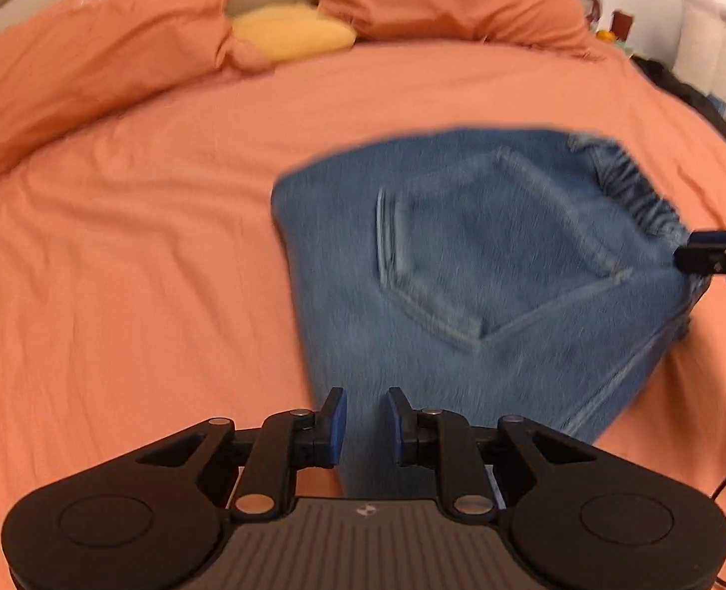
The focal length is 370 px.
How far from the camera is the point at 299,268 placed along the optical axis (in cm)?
22.8

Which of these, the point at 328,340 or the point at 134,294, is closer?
the point at 328,340

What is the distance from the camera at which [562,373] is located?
16.7cm

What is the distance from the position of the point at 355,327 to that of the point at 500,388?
79 millimetres

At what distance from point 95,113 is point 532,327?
67.4cm

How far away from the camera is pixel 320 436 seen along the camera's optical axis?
0.097m

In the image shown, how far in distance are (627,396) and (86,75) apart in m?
0.759

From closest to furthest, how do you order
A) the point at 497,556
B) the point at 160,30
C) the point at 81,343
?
1. the point at 497,556
2. the point at 81,343
3. the point at 160,30

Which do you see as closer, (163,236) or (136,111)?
(163,236)

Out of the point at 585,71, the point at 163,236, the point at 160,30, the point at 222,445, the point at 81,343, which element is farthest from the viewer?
the point at 585,71

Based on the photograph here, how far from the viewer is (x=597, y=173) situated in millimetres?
222

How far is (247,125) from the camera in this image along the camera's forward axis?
0.388 m

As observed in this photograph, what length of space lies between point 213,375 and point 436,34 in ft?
2.298

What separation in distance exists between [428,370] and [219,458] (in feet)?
0.371

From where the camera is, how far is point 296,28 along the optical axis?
51.1 centimetres

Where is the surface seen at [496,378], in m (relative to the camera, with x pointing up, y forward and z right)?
(-0.040, 0.167, 0.064)

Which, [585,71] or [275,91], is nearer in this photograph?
[275,91]

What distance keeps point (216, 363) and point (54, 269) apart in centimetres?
22.7

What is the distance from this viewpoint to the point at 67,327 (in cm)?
23.5

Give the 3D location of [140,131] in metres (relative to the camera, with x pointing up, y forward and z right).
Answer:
(0.233, 0.414, -0.311)

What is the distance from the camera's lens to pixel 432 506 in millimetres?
59

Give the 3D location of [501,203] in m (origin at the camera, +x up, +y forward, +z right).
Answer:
(0.059, 0.220, 0.088)

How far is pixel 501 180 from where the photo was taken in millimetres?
230
